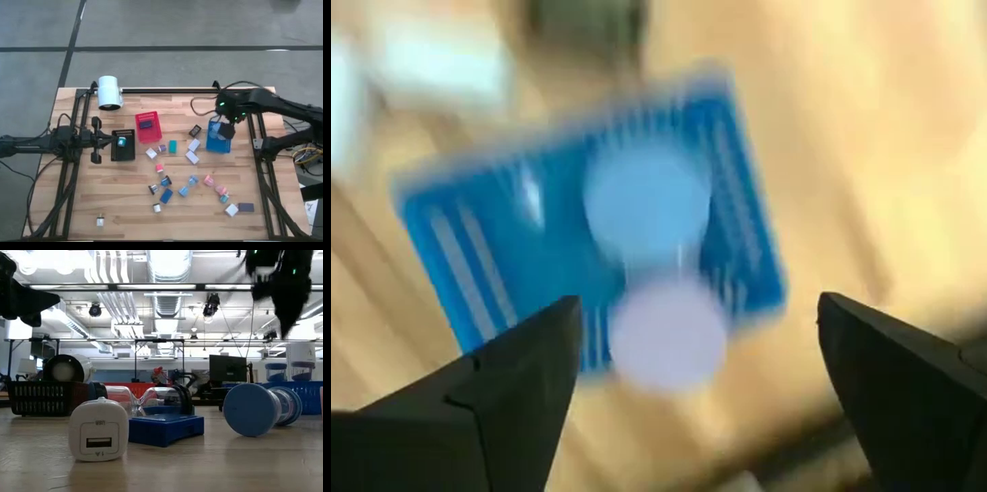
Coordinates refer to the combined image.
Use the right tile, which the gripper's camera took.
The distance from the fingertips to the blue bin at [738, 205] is 0.112 m.
